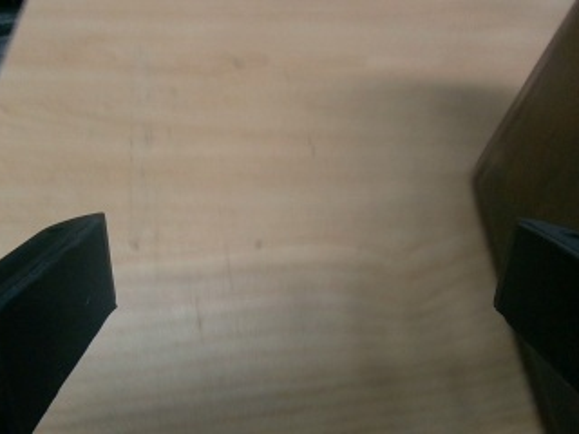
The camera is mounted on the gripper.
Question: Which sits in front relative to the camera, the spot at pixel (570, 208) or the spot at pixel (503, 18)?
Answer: The spot at pixel (570, 208)

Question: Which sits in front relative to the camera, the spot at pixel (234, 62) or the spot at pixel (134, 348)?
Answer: The spot at pixel (134, 348)

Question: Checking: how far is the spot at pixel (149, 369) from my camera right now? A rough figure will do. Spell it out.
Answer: Fourteen centimetres

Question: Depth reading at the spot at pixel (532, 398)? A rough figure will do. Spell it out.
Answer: Sixteen centimetres

